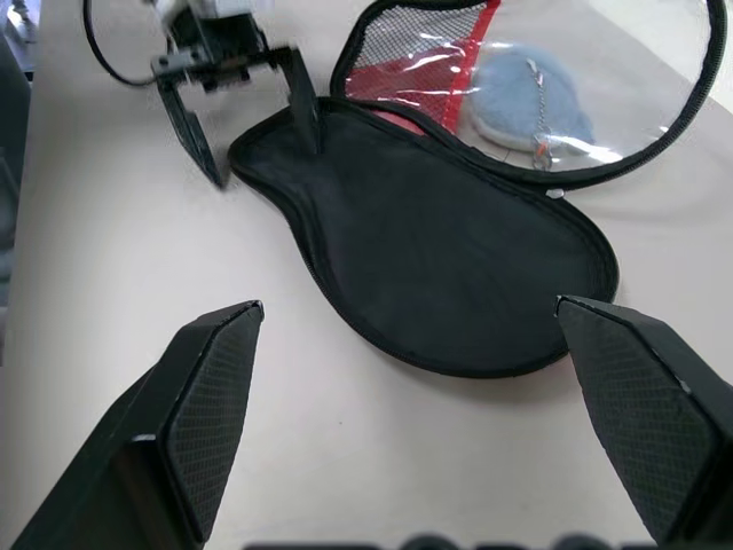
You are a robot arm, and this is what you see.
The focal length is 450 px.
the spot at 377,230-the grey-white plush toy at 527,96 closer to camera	The spot at 377,230.
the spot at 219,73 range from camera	285 mm.
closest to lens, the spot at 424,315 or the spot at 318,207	The spot at 424,315.
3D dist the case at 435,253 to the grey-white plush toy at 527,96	178 mm.
